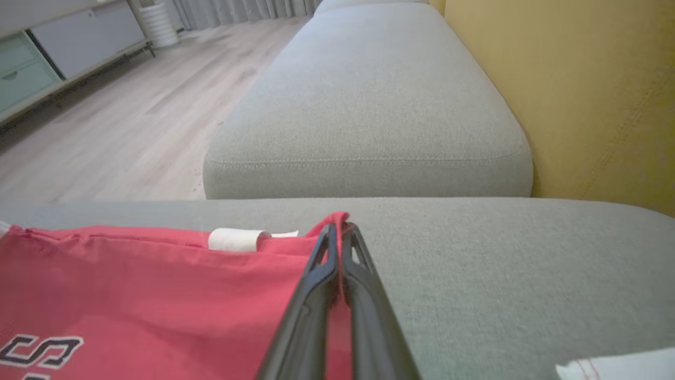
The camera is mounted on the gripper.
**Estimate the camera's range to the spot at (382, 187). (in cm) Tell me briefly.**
Roughly 38.7 cm from the viewpoint.

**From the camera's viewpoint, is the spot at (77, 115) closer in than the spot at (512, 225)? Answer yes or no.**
no

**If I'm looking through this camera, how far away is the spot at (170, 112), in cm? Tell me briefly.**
Close to 141.8 cm.

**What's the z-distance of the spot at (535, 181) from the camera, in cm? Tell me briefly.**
Around 40.6 cm.

